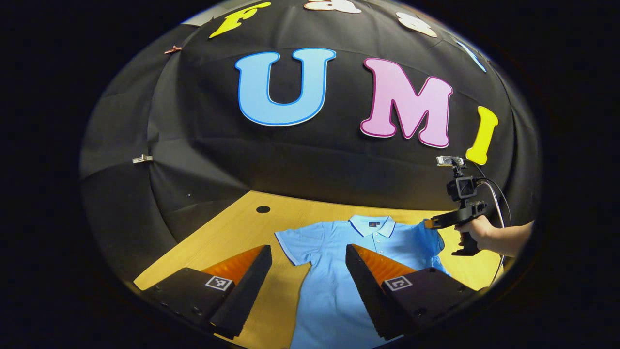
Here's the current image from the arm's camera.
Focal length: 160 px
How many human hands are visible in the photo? One hand.
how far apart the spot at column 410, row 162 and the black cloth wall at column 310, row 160 The Euclidean distance from the spot at column 410, row 162 to the black cloth wall at column 310, row 160 measures 33.8 cm.
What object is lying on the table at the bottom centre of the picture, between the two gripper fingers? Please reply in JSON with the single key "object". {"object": "polo shirt"}
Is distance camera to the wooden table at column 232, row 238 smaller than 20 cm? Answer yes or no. no
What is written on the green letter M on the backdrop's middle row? The letter M is pink, not green.
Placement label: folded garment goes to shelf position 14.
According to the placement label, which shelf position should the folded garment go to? The folded garment should go to shelf position 14.
